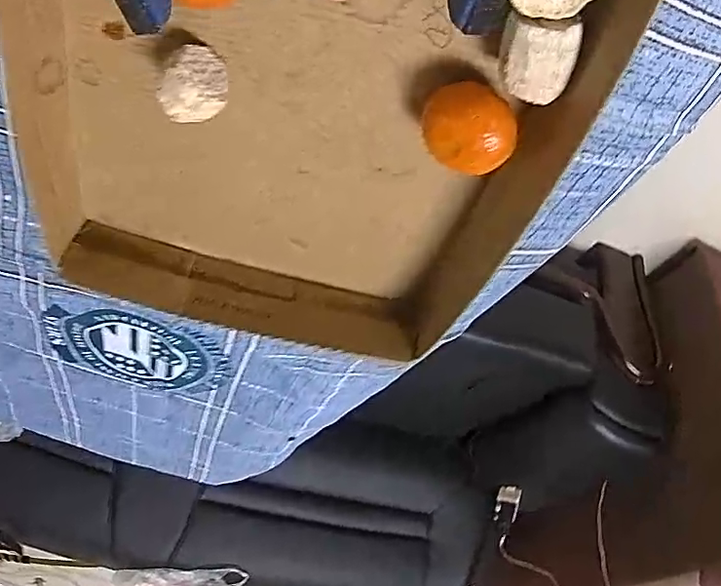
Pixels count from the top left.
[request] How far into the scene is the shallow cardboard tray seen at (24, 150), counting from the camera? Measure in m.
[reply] 0.218 metres
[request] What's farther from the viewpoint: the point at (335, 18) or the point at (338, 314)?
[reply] The point at (338, 314)
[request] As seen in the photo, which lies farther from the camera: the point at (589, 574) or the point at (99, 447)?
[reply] The point at (589, 574)
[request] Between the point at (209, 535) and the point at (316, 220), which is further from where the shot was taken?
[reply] The point at (209, 535)
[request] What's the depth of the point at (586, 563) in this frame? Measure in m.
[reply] 1.354 metres
